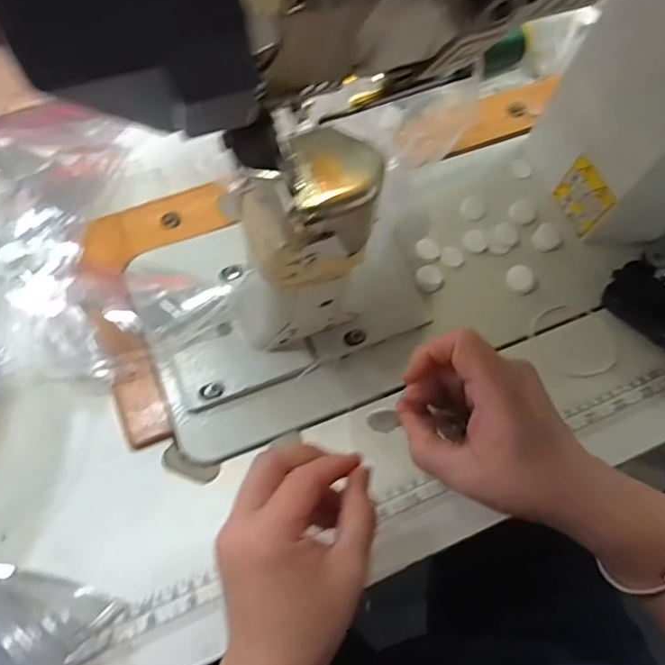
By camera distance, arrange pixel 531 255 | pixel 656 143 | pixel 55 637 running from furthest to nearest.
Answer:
pixel 531 255 > pixel 656 143 > pixel 55 637

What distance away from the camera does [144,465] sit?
0.404 m

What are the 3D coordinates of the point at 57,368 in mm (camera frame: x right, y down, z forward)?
(-202, 26, 424)

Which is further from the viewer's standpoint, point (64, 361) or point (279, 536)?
point (64, 361)

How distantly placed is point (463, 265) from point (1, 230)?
37.3 cm

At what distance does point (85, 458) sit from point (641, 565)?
35.5 centimetres

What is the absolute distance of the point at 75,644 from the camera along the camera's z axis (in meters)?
0.344

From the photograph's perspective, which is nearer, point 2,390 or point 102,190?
point 2,390

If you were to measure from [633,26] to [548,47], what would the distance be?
0.229 meters

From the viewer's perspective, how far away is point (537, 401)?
0.974ft

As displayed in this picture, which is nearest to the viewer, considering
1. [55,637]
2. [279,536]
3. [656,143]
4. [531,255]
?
[279,536]

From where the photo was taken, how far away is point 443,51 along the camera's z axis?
0.681 feet

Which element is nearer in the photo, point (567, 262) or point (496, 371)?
point (496, 371)

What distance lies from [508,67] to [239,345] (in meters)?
0.424

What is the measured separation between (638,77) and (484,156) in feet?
0.467

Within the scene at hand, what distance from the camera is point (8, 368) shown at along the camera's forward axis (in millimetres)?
418

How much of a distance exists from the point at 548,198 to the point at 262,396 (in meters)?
0.302

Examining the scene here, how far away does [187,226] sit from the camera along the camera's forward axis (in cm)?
46.9

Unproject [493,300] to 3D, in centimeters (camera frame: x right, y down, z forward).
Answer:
(13.2, -2.7, 46.1)

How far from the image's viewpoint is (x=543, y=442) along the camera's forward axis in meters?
0.291

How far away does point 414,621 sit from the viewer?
1.914 ft

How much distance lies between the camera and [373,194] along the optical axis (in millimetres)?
297

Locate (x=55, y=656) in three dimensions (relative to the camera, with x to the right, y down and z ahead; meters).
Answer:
(-0.156, 0.182, 0.328)
